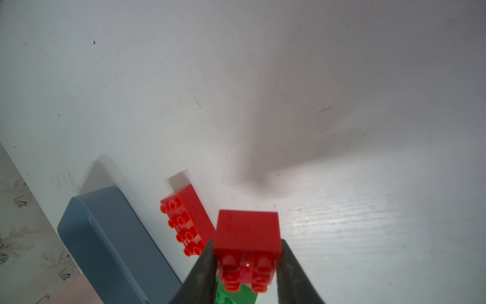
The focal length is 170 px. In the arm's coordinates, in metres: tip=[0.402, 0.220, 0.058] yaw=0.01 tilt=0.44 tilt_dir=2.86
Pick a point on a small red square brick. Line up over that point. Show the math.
Small red square brick: pixel (247, 233)
Spot straight below the gripper: (245, 248)
Gap right in the picture ~ 0.004 m
Gap up in the picture ~ 0.018 m
Picture right, in the arm's axes = (cos(yaw), sin(yaw)) = (cos(0.01), sin(0.01)) = (1.000, 0.010)
Picture up, in the arm's axes = (-sin(yaw), cos(yaw)) = (-0.010, 1.000)
Move = gap right * picture right + gap up * picture up = 0.004 * (1.000, 0.010) + 0.018 * (-0.010, 1.000) = (0.004, 0.018) m
Target = tip + move = (0.402, 0.220) + (0.004, 0.018) = (0.406, 0.238) m
Distance to move = sqrt(0.004**2 + 0.018**2) = 0.018 m
Lined up before the move (within 0.02 m)? 0.018 < 0.02, so yes
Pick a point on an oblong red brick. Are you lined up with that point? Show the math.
Oblong red brick: pixel (185, 223)
Spot straight below the gripper: (245, 248)
Gap right in the picture ~ -0.077 m
Gap up in the picture ~ -0.037 m, after correcting for the viewing angle (in raw pixels, the point is above the landing spot)
Picture right, in the arm's axes = (cos(yaw), sin(yaw)) = (cos(0.01), sin(0.01)) = (1.000, 0.010)
Picture up, in the arm's axes = (-sin(yaw), cos(yaw)) = (-0.010, 1.000)
Move = gap right * picture right + gap up * picture up = -0.077 * (1.000, 0.010) + (-0.037) * (-0.010, 1.000) = (-0.077, -0.038) m
Target = tip + move = (0.402, 0.220) + (-0.077, -0.038) = (0.325, 0.182) m
Distance to move = sqrt((-0.077)**2 + (-0.038)**2) = 0.086 m
Lined up (within 0.02 m)? 0.086 >= 0.02, so no
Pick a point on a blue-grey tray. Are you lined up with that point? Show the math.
Blue-grey tray: pixel (110, 237)
Spot straight below the gripper: (245, 248)
Gap right in the picture ~ -0.187 m
Gap up in the picture ~ -0.083 m, after correcting for the viewing angle (in raw pixels, the point is above the landing spot)
Picture right, in the arm's axes = (cos(yaw), sin(yaw)) = (cos(0.01), sin(0.01)) = (1.000, 0.010)
Picture up, in the arm's axes = (-sin(yaw), cos(yaw)) = (-0.010, 1.000)
Move = gap right * picture right + gap up * picture up = -0.187 * (1.000, 0.010) + (-0.083) * (-0.010, 1.000) = (-0.186, -0.085) m
Target = tip + move = (0.402, 0.220) + (-0.186, -0.085) = (0.216, 0.135) m
Distance to move = sqrt((-0.186)**2 + (-0.085)**2) = 0.205 m
Lined up (within 0.02 m)? 0.205 >= 0.02, so no
